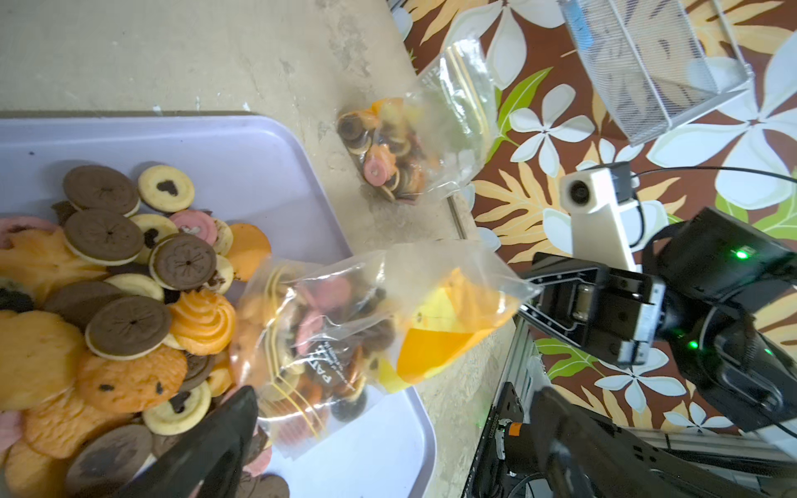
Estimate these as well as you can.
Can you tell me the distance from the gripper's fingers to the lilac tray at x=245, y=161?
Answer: About 0.230 m
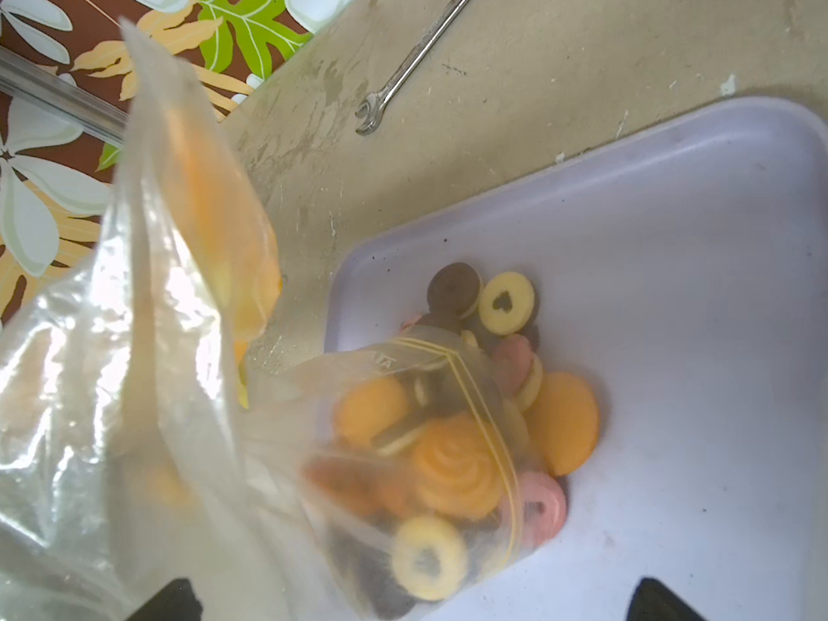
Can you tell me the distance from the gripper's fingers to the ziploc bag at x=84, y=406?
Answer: About 0.088 m
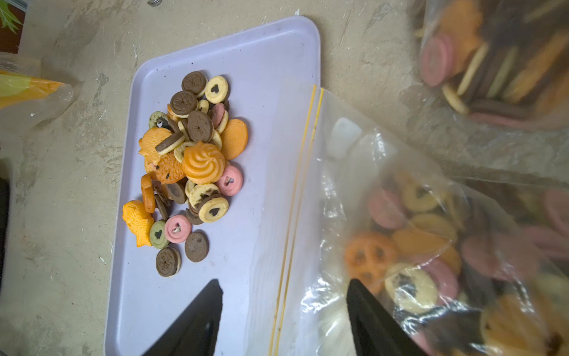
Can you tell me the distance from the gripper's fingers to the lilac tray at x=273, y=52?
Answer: About 0.219 m
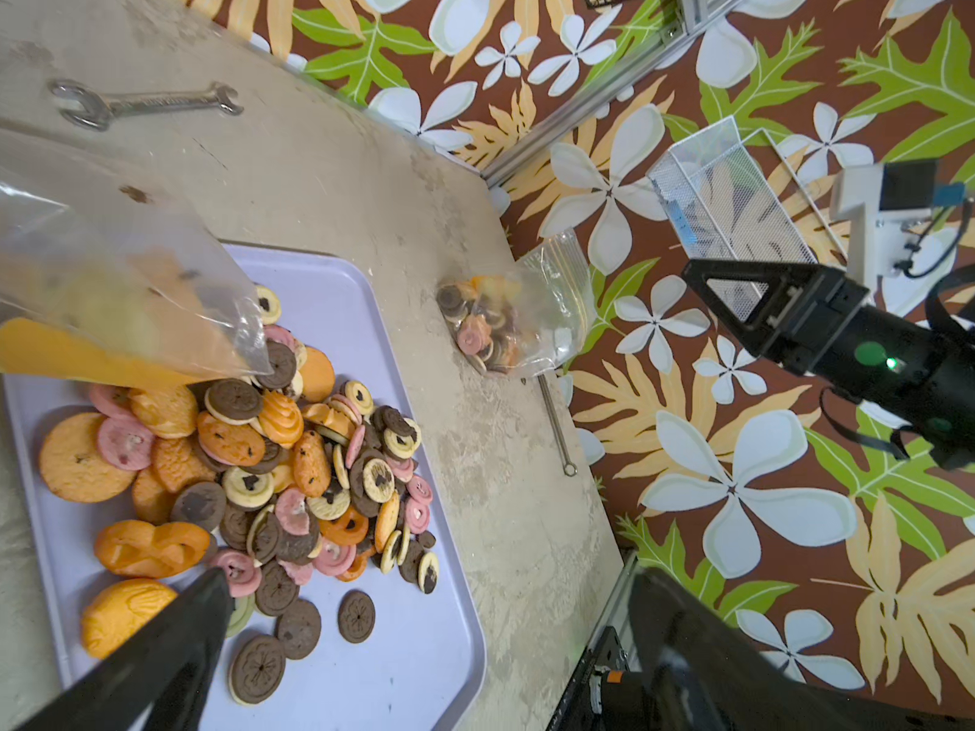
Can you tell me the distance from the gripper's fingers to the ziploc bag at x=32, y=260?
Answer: About 0.170 m
